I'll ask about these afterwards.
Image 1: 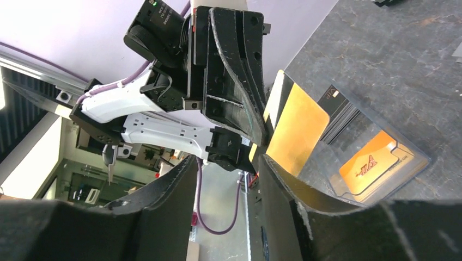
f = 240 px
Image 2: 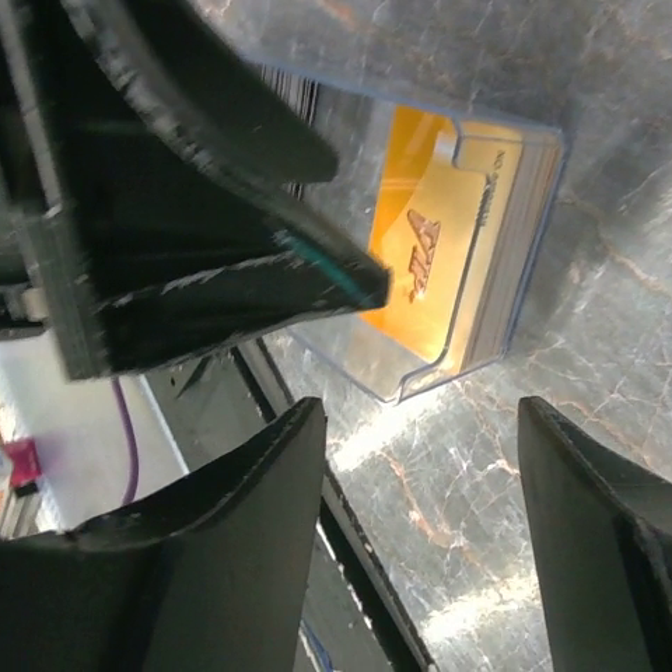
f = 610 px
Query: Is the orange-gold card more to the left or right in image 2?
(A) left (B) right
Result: (B) right
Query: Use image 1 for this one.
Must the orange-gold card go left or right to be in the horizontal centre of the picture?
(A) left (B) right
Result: (A) left
